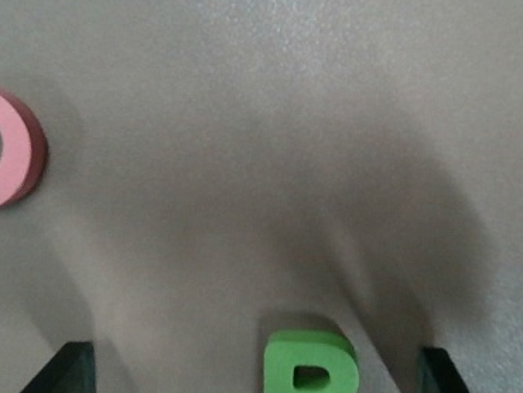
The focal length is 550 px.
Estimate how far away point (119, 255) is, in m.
0.148
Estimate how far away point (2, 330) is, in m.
0.153
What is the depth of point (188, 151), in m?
0.143
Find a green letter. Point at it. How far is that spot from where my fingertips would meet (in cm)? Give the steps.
Where the fingertips would meet: pixel (257, 373), depth ~ 16.4 cm
Green letter: pixel (310, 365), depth ~ 14.1 cm
Ahead = object depth - fingertip depth = 14.1 - 16.4 = -2.3 cm
Right of the fingertips ~ 1.5 cm
Down from the fingertips ~ -1.1 cm
Distance = sqrt(ahead**2 + right**2 + down**2) = sqrt((-2.3)**2 + 1.5**2 + (-1.1)**2) = 3.0 cm
